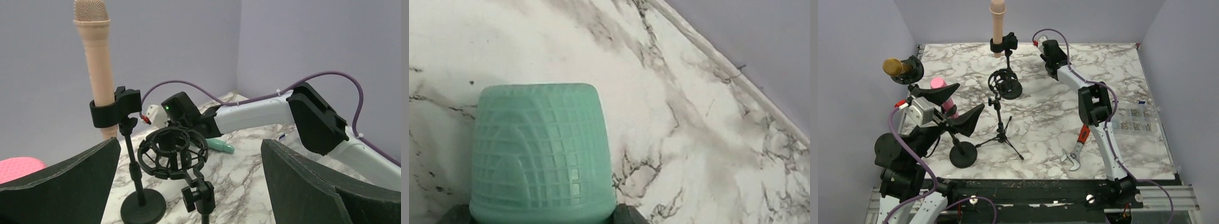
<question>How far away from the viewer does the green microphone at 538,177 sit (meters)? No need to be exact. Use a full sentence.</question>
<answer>The distance from the camera to the green microphone at 538,177 is 0.11 m.</answer>
